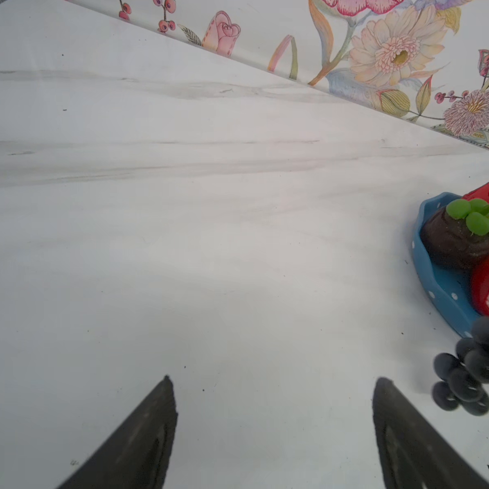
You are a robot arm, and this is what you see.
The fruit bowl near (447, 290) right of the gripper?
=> Yes
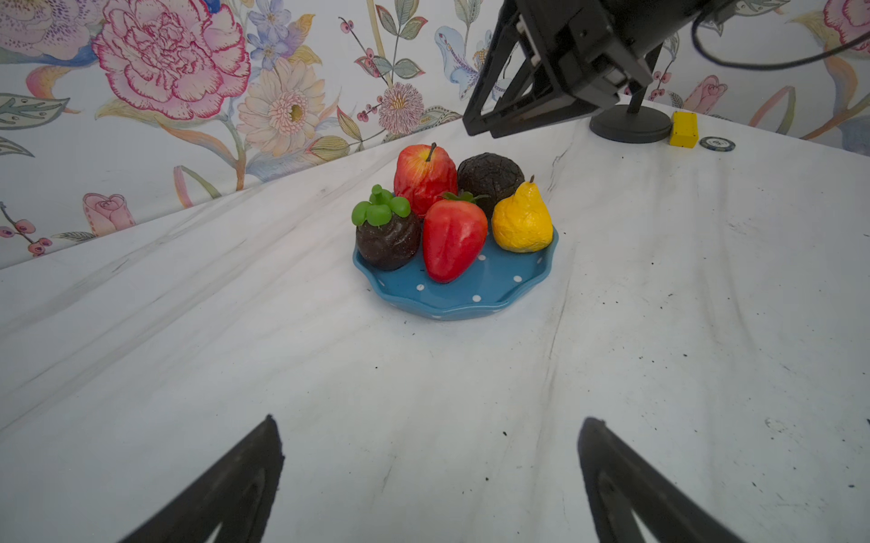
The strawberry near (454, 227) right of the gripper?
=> Yes
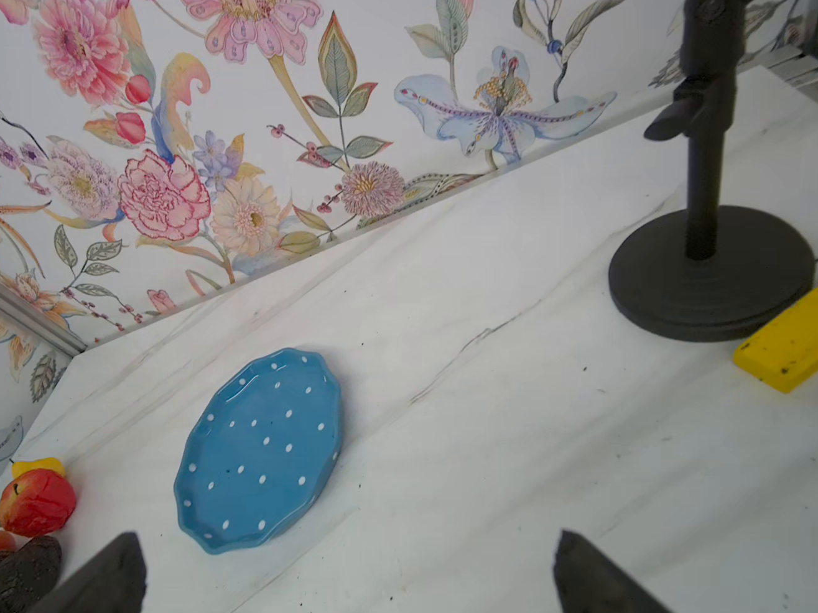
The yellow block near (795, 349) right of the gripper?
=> Yes
